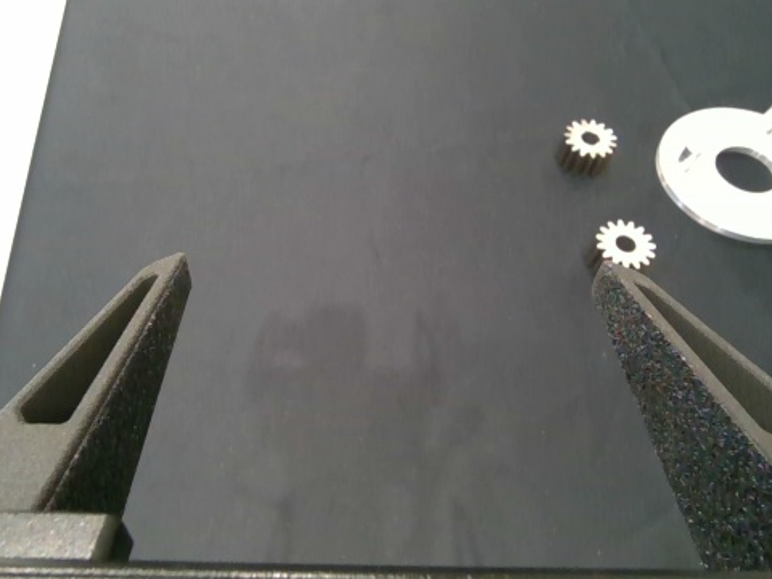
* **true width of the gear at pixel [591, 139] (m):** 0.038
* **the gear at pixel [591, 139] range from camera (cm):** 43.2
